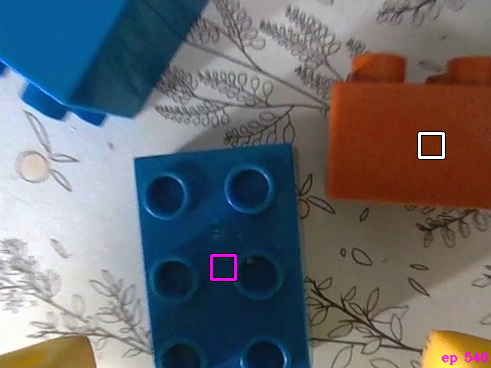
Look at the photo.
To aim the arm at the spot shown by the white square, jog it 2.7 centimetres right and 4.5 centimetres up.
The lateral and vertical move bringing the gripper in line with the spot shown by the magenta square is 0.7 centimetres left and 1.8 centimetres up.
